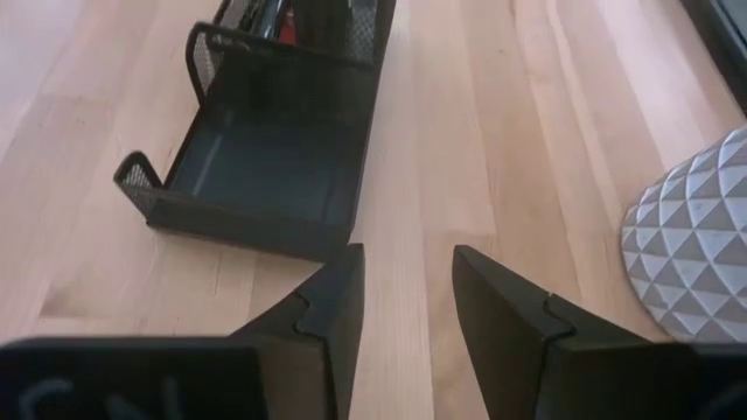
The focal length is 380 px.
1. Is the organizer located at x=263, y=158 on the gripper's line, within 4cm?
No
